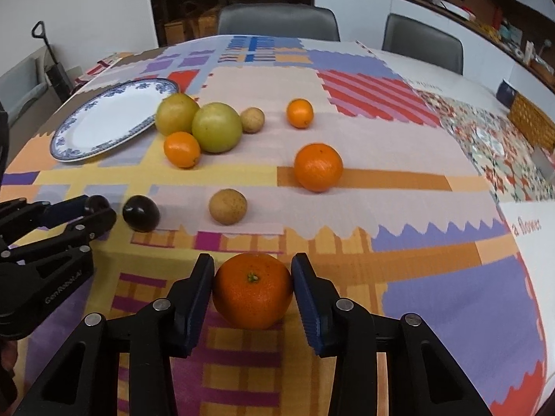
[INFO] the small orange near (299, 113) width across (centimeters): 3
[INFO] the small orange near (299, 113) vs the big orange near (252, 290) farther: small orange
